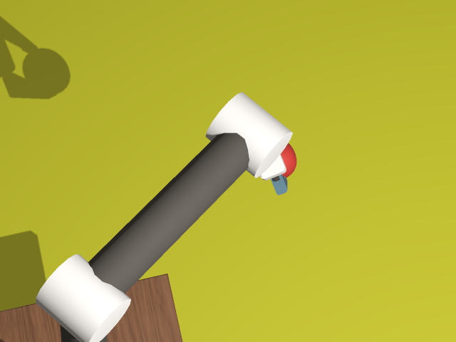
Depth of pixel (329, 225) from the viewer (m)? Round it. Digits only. 3.1
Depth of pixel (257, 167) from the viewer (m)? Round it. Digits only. 1.6
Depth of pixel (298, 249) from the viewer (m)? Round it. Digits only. 3.1
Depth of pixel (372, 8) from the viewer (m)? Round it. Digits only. 3.3
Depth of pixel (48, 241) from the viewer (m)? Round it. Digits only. 3.1
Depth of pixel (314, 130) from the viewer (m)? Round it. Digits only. 3.2
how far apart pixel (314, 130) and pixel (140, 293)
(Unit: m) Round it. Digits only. 1.1
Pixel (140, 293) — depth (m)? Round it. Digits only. 2.2
